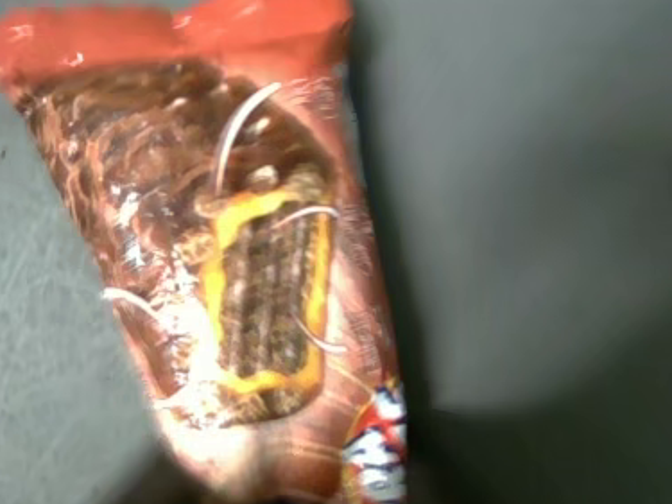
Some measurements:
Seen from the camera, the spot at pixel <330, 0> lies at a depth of 3 inches.
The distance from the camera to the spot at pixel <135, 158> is 3 inches.
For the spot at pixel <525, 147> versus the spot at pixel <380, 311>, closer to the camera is the spot at pixel <380, 311>.
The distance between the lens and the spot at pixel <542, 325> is 4 inches.
